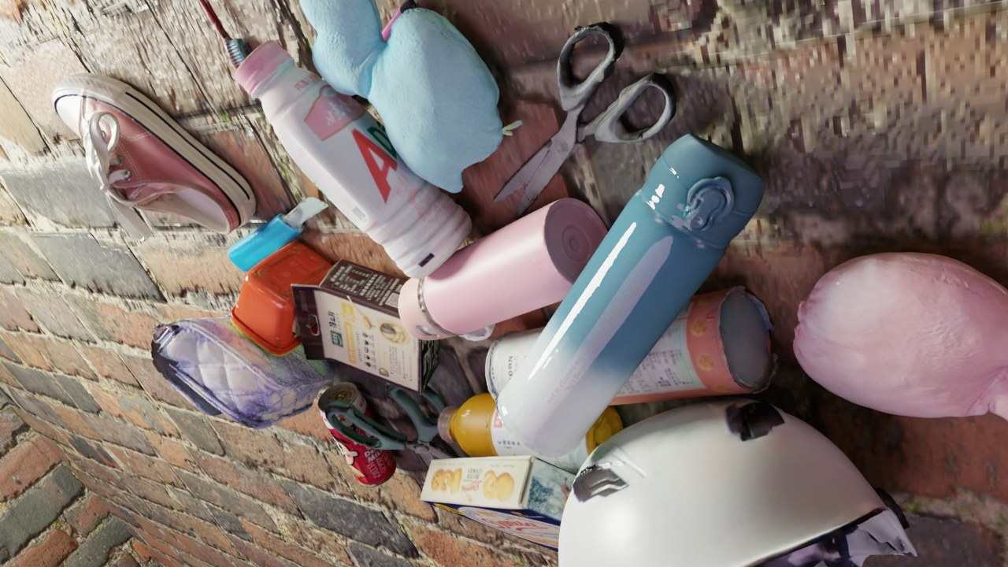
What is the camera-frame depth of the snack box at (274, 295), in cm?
71.6
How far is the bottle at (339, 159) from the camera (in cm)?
53.6
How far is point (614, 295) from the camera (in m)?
0.41
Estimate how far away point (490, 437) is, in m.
0.63
